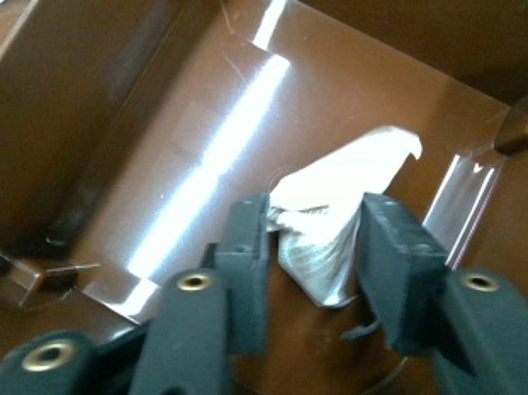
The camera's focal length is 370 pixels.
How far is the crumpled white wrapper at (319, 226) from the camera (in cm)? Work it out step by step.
True span ≈ 4.6 cm
Opposite edges: (295, 279), (364, 133)
Span in the image = sqrt((364 - 295)^2 + (279 - 133)^2) = 161 px
Depth = focal length * true span / span in the image = 370 * 4.6 / 161 = 10.6 cm
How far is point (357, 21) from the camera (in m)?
0.123
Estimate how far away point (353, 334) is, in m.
0.118
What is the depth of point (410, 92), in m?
0.125
